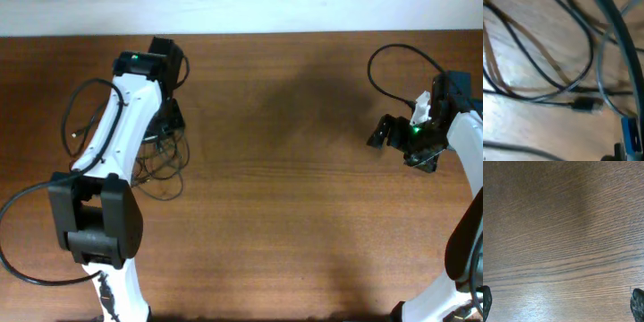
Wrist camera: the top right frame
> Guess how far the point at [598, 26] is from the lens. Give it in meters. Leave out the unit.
0.20
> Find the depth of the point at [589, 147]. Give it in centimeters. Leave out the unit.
24
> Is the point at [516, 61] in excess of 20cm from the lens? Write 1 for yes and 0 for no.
1
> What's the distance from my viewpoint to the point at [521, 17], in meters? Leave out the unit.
0.23
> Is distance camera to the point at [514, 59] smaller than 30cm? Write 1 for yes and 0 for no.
1
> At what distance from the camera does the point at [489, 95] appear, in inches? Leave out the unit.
11
